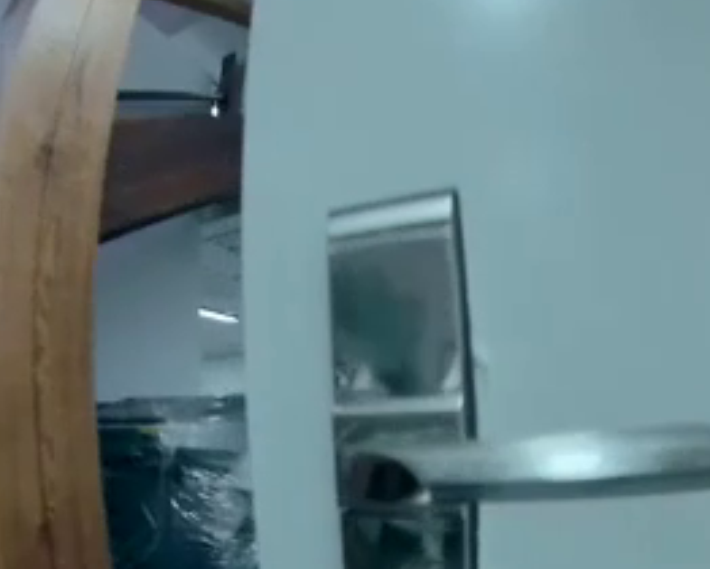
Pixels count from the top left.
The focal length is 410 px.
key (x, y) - Key not found
